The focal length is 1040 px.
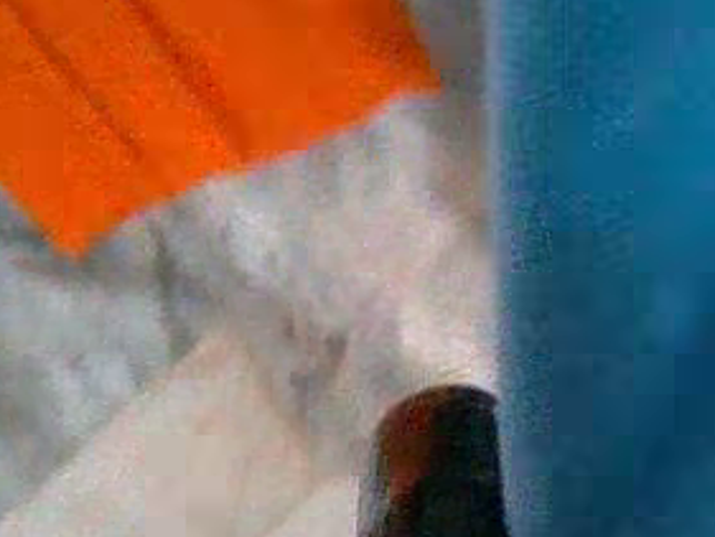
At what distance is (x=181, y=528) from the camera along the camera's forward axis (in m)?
0.89

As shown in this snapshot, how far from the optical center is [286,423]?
875 millimetres

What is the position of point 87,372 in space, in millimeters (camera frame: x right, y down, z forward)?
(-254, 101, 1009)

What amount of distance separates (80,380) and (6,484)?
0.12m

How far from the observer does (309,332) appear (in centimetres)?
90.1

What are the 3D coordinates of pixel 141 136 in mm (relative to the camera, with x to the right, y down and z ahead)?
(-170, -103, 867)

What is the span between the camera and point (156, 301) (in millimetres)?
1001

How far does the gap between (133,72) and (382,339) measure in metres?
0.28

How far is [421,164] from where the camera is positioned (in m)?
0.92

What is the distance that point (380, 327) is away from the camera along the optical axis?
34.17 inches

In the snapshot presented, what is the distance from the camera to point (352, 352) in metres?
0.87

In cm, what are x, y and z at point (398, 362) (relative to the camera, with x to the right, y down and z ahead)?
(3.4, 7.8, 84.7)

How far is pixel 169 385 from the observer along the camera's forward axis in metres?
0.95

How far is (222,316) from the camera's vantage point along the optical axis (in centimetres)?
95.3

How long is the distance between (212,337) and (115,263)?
15.7cm
